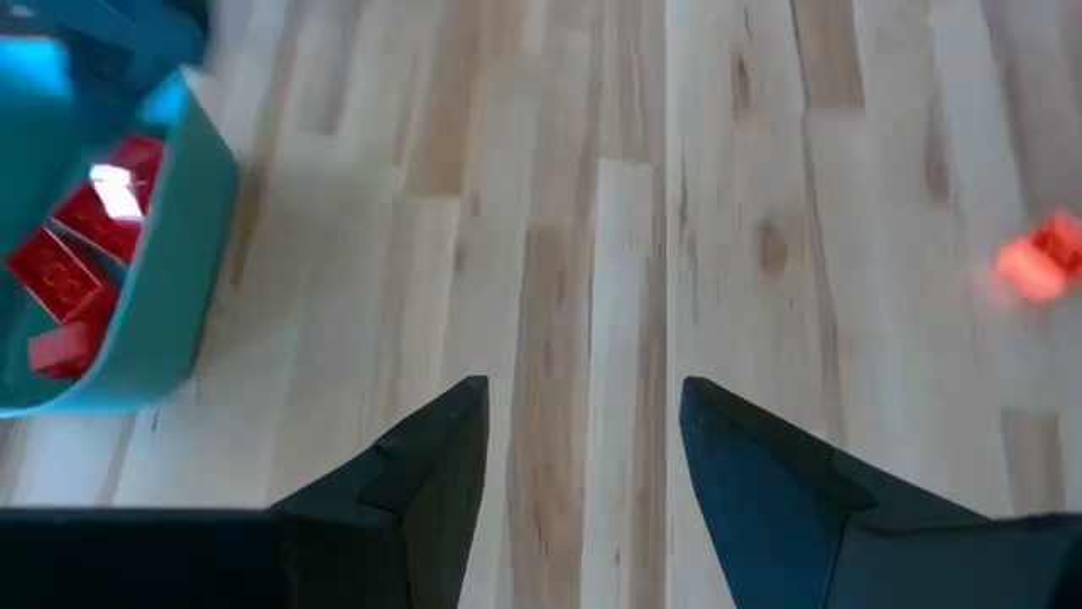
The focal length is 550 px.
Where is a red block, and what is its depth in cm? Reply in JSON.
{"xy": [58, 273], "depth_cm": 32.6}
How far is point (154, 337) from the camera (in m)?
0.281
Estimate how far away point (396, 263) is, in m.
0.340
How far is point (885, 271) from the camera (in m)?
0.322
